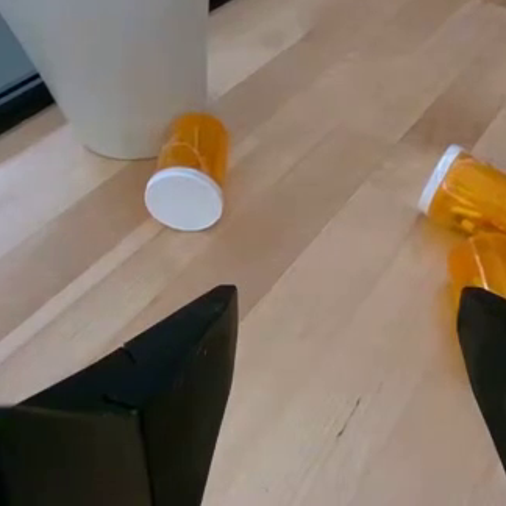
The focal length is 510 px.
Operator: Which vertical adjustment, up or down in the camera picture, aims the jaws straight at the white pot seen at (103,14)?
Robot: up
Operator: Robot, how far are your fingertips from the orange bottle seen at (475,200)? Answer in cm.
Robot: ~21.0 cm
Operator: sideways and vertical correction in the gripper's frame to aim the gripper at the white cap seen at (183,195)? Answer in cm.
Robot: left: 7.9 cm, then down: 2.6 cm
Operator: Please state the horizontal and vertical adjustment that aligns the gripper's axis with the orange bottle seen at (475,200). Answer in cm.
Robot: right: 9.1 cm, then down: 2.9 cm
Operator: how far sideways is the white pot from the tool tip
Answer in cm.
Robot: left: 11.4 cm
